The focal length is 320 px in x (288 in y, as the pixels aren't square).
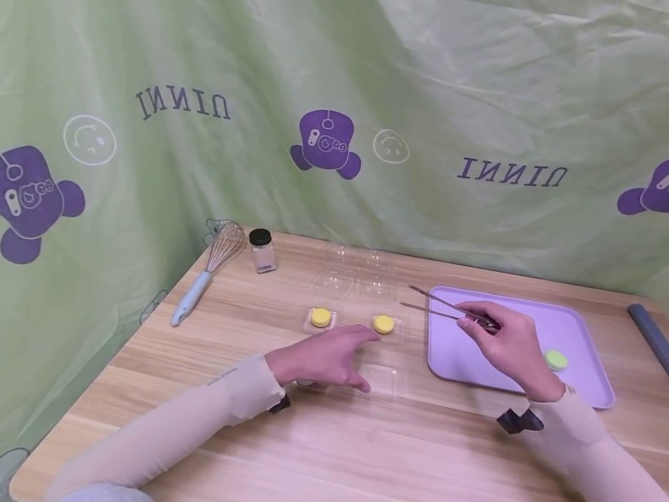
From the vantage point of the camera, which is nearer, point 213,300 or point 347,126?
point 347,126

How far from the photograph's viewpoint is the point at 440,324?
60.4cm

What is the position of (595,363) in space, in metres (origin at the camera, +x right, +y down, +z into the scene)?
(0.457, 0.218, 0.548)

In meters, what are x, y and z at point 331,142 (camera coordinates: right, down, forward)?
(-0.004, -0.217, 0.586)

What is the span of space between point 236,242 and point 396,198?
14.91 inches

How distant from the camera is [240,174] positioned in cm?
70.6

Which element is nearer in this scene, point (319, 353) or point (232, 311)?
point (319, 353)

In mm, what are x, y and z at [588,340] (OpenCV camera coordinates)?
(471, 184, 579)

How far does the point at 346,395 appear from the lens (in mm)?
518

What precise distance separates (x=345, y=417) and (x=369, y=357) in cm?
11.5

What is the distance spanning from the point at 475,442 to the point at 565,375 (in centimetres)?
22.0

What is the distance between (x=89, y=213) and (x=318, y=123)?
1.267 feet

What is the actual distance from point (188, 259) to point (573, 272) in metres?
0.892

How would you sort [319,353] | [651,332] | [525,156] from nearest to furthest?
1. [319,353]
2. [525,156]
3. [651,332]

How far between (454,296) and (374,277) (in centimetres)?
16.9

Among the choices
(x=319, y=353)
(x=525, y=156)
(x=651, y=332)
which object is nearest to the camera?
(x=319, y=353)

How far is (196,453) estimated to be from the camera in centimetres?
45.1

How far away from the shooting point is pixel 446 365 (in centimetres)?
55.4

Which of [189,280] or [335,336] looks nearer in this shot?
[335,336]

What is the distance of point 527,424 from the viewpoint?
396 millimetres

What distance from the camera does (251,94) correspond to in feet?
1.856

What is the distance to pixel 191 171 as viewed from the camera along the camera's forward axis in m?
0.722

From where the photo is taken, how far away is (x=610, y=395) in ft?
1.662
